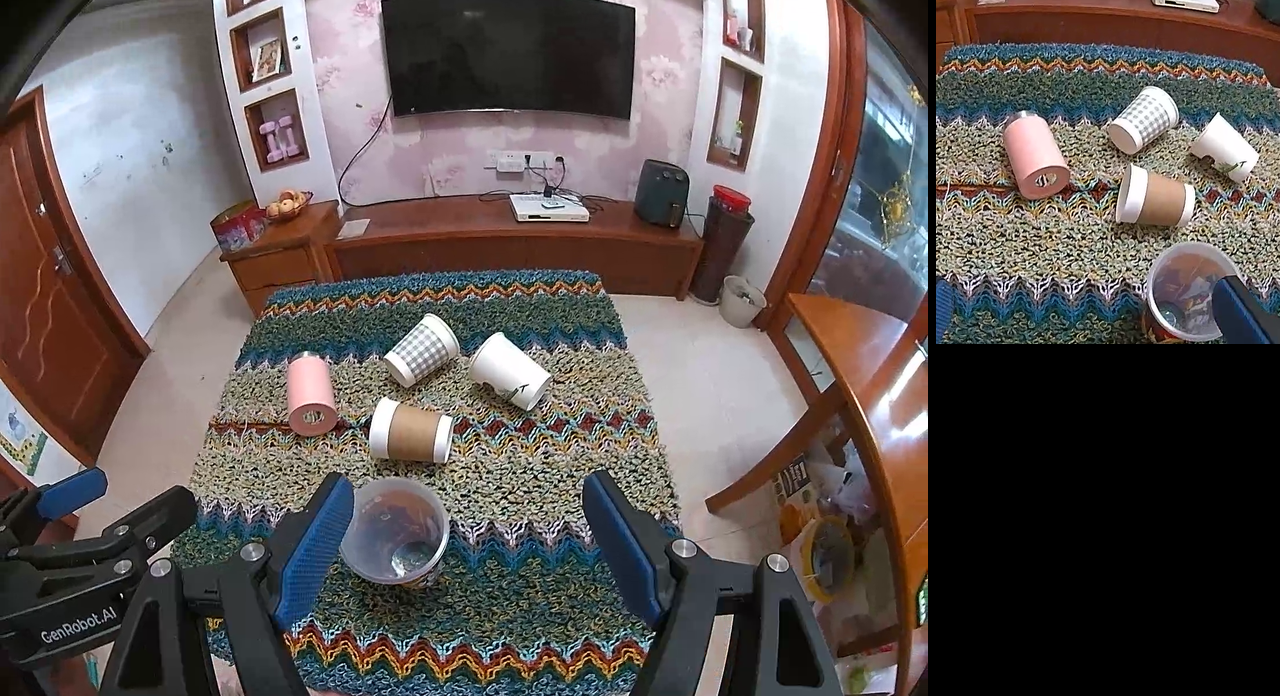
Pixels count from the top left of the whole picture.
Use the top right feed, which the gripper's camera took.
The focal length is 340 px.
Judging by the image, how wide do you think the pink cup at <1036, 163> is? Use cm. 6.2 centimetres
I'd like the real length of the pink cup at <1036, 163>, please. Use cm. 11.2 centimetres
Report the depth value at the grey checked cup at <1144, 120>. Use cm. 43.7 centimetres
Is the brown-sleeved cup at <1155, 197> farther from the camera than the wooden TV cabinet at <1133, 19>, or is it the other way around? the wooden TV cabinet
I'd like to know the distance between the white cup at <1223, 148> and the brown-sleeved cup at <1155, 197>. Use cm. 13.7 centimetres
